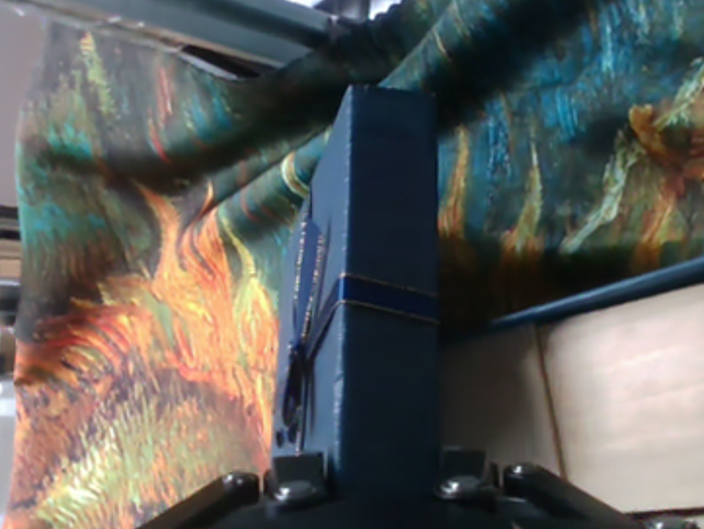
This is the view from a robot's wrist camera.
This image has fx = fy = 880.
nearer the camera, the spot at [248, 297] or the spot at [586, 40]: The spot at [586, 40]
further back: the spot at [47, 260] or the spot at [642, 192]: The spot at [47, 260]
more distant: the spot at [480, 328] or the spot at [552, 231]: The spot at [552, 231]
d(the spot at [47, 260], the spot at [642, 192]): 15.2 inches
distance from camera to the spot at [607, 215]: 13.1 inches
